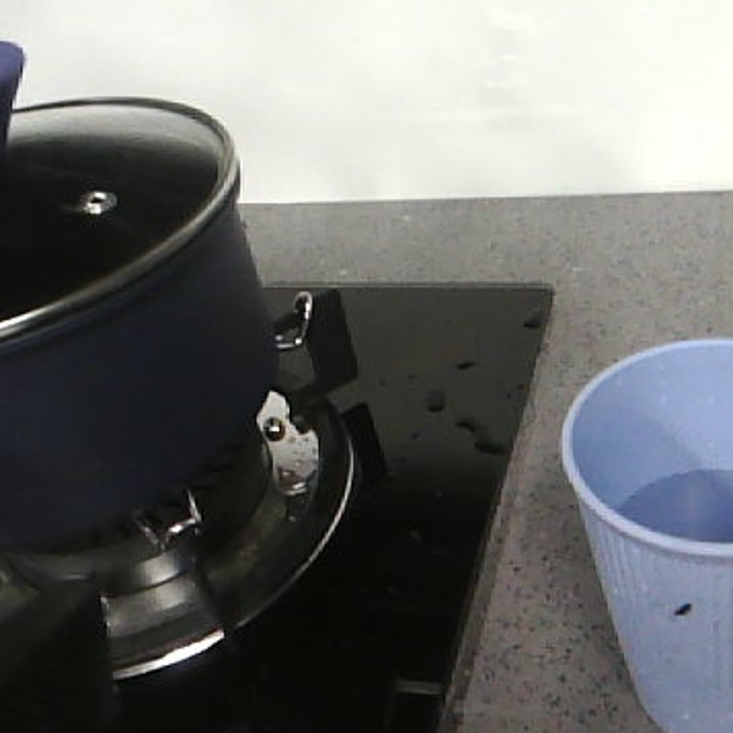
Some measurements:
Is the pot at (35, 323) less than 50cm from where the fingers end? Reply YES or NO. YES
